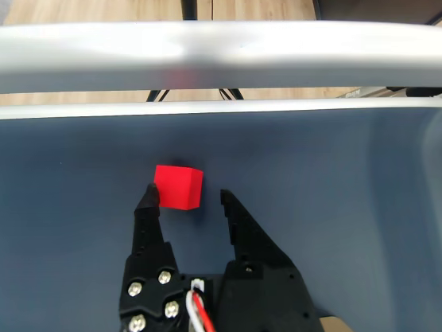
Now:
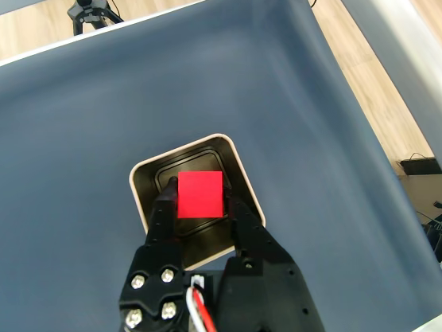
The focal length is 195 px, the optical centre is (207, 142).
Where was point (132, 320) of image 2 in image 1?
on the gripper
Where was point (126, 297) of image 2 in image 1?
on the gripper
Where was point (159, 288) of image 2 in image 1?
on the gripper
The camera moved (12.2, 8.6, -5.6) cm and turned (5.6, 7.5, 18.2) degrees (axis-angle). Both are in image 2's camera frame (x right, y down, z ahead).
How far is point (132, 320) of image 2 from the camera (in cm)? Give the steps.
Match in image 1: it moves with the camera, so can't triangulate
Estimated depth ≈ 7.0 cm
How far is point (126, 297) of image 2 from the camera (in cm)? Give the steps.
Match in image 1: it moves with the camera, so can't triangulate
Estimated depth ≈ 7.4 cm
